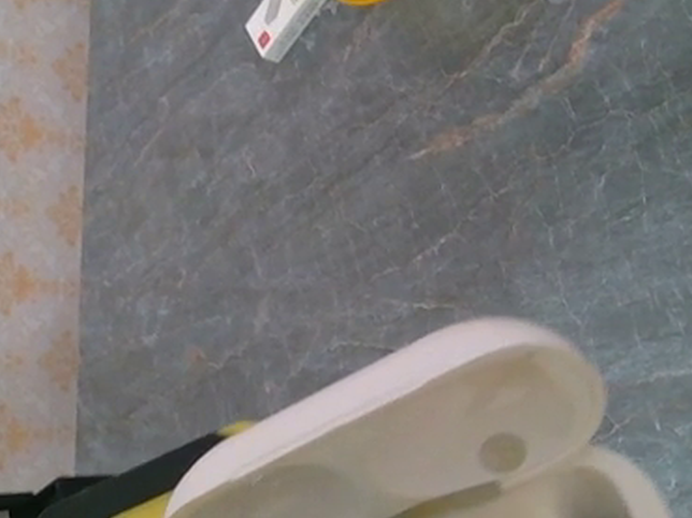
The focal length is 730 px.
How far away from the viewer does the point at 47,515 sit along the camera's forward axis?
4.60 inches

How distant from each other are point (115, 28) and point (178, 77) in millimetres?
114

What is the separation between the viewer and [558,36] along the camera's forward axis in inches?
13.59

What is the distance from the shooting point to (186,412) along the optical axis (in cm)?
51.1

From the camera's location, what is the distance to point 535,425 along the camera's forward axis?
3.44 inches

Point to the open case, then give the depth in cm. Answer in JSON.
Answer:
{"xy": [446, 438], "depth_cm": 8.7}

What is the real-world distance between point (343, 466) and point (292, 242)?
0.366 m

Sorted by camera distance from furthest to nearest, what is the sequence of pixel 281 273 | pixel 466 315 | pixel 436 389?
pixel 281 273 → pixel 466 315 → pixel 436 389

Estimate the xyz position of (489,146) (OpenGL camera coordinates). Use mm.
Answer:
(69, 54, -364)

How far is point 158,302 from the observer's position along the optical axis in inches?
21.48

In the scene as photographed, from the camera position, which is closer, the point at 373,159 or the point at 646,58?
the point at 646,58

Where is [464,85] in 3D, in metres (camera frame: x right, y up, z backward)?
(0.059, 0.086, -0.377)

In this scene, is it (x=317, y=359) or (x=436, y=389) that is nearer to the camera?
(x=436, y=389)

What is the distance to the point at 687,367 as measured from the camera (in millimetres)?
293

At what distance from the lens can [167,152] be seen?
0.552 metres

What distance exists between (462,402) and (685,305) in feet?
0.797

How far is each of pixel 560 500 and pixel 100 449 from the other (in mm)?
563

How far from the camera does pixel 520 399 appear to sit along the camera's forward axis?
0.280 feet
